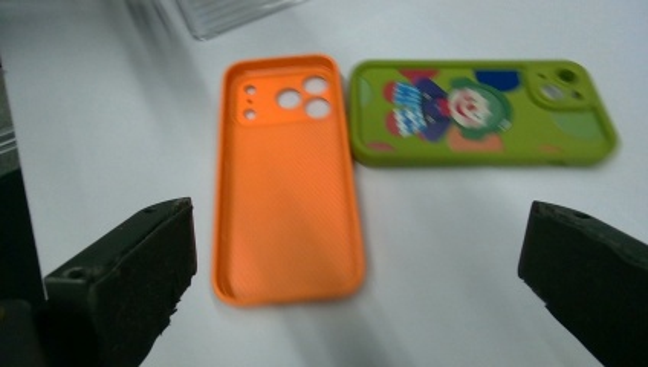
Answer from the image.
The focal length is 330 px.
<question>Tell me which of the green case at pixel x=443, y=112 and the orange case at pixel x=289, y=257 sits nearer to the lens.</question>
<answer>orange case</answer>
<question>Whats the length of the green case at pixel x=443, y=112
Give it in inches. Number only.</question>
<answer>5.8</answer>
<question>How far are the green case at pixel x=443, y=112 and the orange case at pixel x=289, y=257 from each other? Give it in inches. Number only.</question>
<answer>4.9</answer>
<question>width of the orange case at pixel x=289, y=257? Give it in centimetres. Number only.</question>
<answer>7.7</answer>
